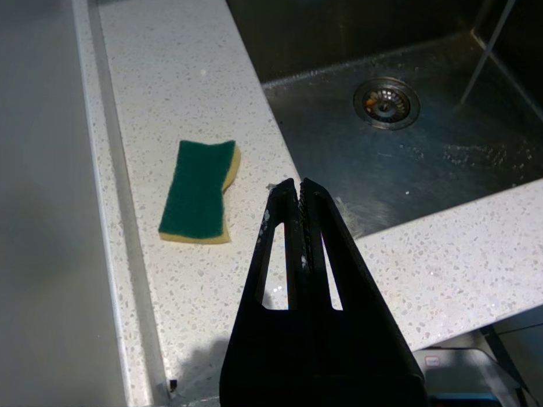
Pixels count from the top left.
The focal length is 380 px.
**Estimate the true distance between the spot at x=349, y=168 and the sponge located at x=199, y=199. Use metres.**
0.331

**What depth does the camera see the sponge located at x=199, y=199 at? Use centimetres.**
35.9

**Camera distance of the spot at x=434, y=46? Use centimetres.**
73.3

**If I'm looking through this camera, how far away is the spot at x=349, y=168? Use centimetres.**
62.0

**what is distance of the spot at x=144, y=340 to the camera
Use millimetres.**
261

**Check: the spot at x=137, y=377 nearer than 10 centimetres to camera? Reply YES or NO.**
NO

